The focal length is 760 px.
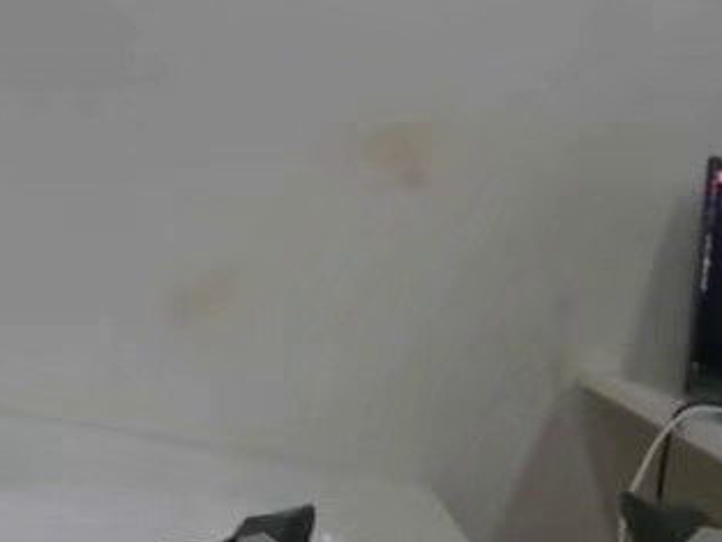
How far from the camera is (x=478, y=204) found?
0.77 m

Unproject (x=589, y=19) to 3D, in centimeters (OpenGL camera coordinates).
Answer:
(23.0, 25.1, -76.6)

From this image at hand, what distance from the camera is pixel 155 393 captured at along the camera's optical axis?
2.402 feet

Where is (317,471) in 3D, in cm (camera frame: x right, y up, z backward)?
(-4.2, -19.6, -73.7)

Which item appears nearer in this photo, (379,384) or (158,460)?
(158,460)

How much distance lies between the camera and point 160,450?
695mm

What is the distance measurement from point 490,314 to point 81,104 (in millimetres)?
426

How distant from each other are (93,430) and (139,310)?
4.62 inches

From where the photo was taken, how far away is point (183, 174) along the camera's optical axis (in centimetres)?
71.8

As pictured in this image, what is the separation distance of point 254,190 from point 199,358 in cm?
16.7

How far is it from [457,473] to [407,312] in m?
0.18

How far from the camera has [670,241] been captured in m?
0.81

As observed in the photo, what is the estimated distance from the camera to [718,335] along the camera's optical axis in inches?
29.24

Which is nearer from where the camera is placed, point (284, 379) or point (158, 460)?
point (158, 460)

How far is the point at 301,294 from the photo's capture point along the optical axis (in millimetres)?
747

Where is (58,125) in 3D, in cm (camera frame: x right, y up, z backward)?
(-25.8, 12.3, -69.6)

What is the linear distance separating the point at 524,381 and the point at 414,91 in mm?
319

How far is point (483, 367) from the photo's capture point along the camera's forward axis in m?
0.79

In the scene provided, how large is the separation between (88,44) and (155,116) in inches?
3.06

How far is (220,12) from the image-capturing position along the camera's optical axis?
2.326 ft

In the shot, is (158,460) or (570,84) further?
(570,84)
